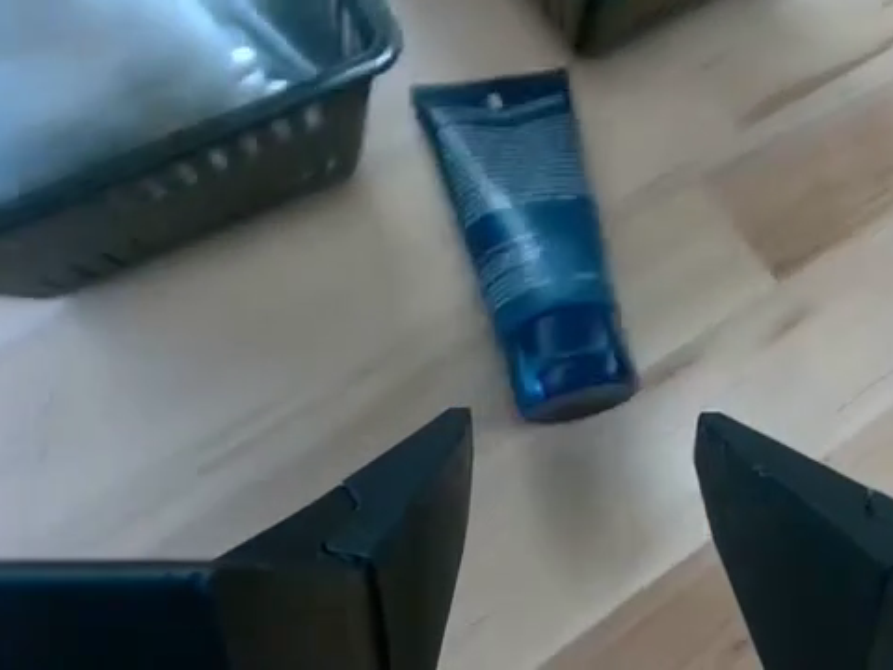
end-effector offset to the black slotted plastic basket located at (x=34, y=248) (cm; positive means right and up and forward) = -10.8, 3.2, 2.0
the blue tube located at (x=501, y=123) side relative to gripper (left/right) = left
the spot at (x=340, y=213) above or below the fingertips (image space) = above
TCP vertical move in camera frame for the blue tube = up
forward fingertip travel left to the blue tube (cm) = 8.0
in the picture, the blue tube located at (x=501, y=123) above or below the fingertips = above
